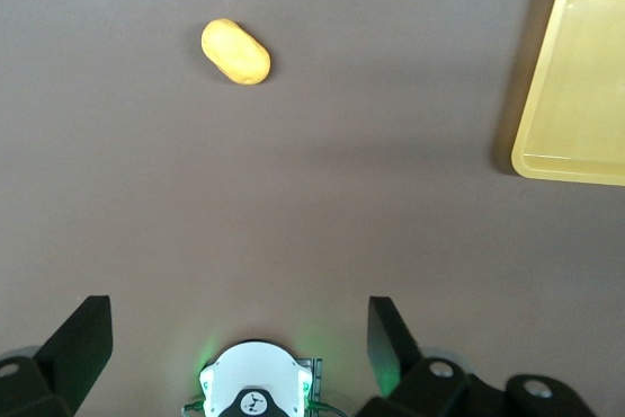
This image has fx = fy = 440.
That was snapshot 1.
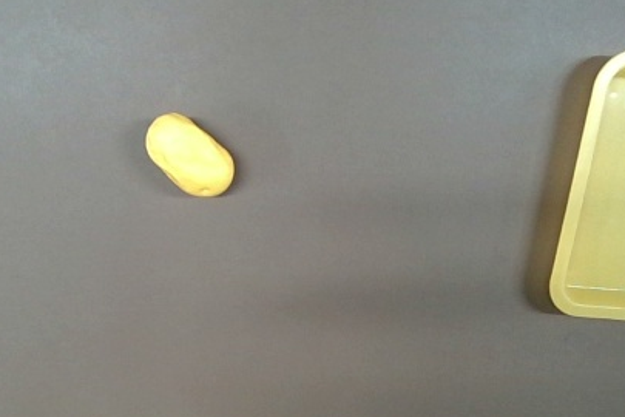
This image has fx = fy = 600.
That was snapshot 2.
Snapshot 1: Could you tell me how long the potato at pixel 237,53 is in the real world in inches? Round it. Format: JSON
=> {"estimate_in": 4}
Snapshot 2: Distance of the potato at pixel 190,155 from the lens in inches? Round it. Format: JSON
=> {"estimate_in": 21}
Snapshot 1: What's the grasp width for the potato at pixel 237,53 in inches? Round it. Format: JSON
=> {"estimate_in": 2}
